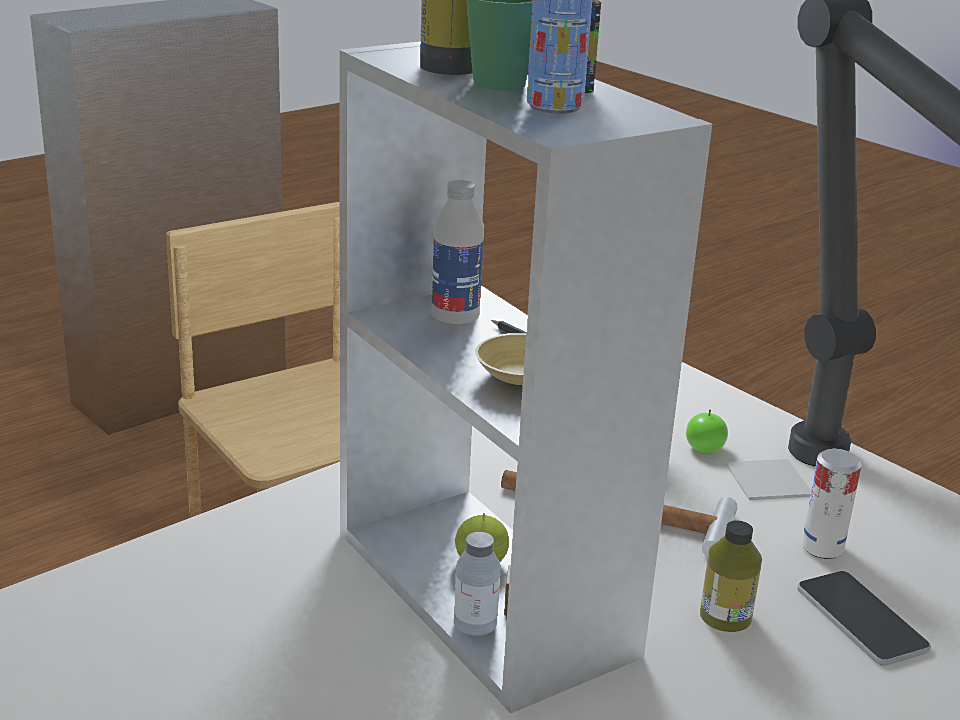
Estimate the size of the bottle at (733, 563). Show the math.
Physical size ~ 13.0 cm
Edges: (723, 630), (740, 521)
Size in the image = sqrt((740 - 723)**2 + (630 - 521)**2) = 110 px
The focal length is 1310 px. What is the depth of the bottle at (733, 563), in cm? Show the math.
Distance = focal length * physical size / size in the image = 1310 * 13.0 / 110 = 154.8 cm
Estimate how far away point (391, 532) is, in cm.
162.0
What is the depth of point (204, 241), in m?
2.79
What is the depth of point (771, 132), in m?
6.69
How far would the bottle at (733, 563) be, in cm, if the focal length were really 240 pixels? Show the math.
Distance = focal length * physical size / size in the image = 240 * 13.0 / 110 = 28.4 cm
